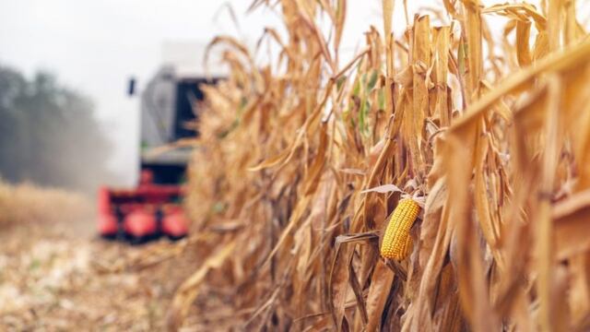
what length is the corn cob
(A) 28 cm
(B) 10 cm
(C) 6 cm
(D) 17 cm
(D)
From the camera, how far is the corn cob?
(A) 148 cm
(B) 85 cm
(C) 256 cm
(C)
